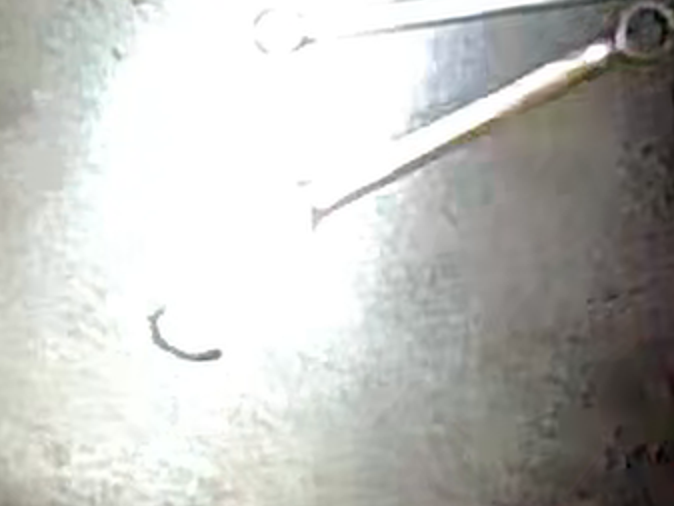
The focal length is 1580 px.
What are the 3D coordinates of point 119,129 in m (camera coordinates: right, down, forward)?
(-0.086, -0.049, 0.621)

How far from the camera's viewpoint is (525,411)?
633 millimetres

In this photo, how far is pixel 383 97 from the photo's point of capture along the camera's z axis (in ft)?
2.003

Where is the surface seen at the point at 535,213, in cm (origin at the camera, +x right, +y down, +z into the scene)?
(7.7, -1.6, 62.3)

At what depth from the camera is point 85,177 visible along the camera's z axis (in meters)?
0.624

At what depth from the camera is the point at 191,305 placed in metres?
0.623

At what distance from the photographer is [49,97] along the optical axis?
622 mm

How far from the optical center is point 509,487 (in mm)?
636

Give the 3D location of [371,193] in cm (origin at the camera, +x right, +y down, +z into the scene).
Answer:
(1.3, -2.3, 61.5)

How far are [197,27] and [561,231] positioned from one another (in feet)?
0.533

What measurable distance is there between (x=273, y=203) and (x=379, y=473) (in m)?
0.115

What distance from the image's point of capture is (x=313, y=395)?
24.60 inches

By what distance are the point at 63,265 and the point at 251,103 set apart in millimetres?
100

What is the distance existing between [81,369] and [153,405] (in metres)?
0.033

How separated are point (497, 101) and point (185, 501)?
20.0 centimetres

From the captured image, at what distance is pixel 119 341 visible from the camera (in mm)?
627

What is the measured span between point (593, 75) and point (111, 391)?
0.224m

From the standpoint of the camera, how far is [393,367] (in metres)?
0.627
